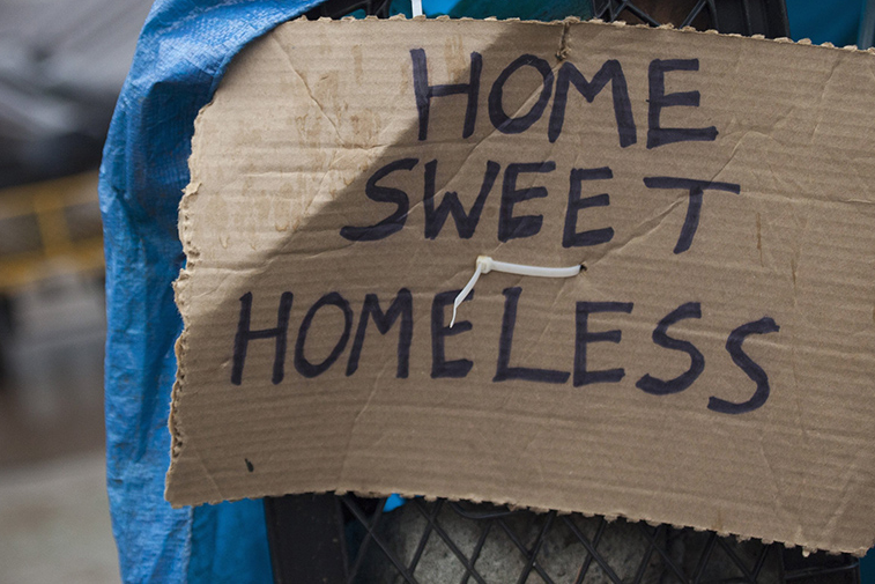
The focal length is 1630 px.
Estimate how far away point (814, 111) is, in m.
1.097
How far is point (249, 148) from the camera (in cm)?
110.8
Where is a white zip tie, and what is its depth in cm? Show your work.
Position in the image: (509, 268)
Edges: (455, 296), (581, 265)
Span in pixels = sqrt((581 - 455)^2 + (296 - 265)^2) = 130 px
Actual span: about 8.8 cm
Distance from the camera = focal length * actual span / span in pixels = 1630 * 8.8 / 130 = 110.3 cm
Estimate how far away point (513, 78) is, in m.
1.105
